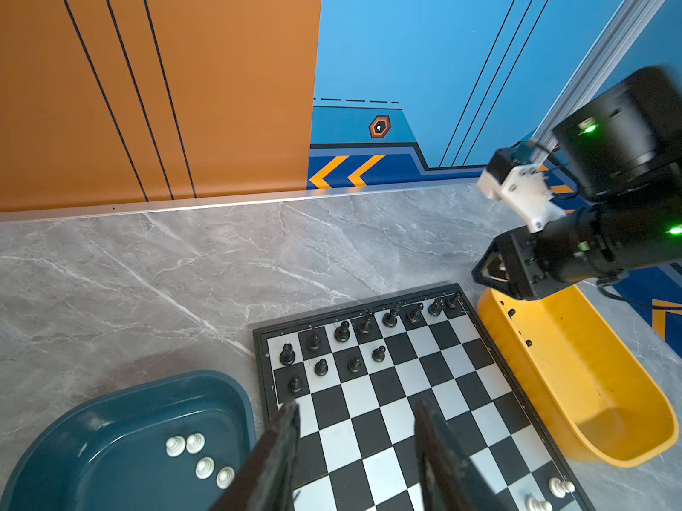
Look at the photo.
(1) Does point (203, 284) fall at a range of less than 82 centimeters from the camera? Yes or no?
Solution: yes
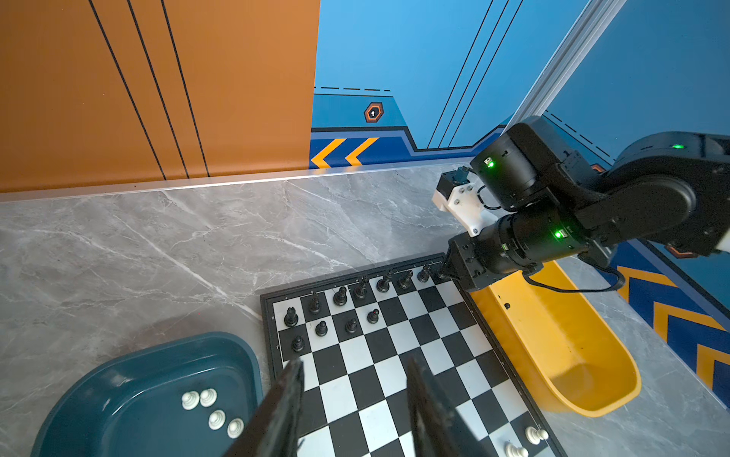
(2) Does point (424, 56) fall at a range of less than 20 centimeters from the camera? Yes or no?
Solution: no
